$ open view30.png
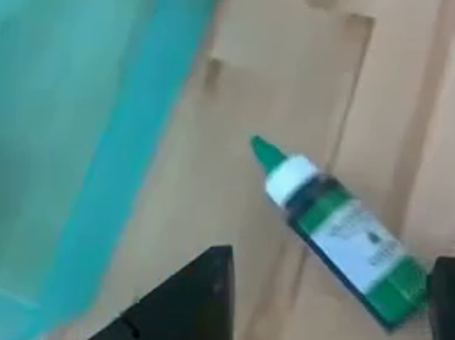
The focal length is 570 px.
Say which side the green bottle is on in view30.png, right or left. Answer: Right
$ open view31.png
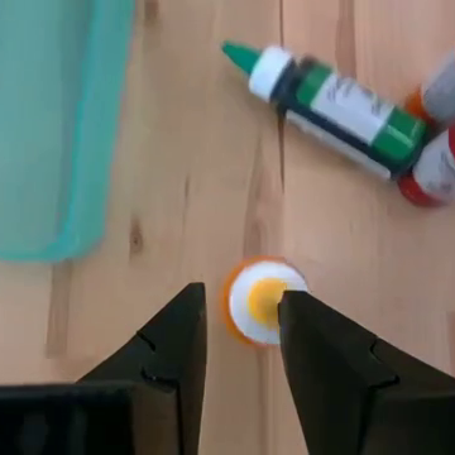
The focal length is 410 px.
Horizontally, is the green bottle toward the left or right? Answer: Right
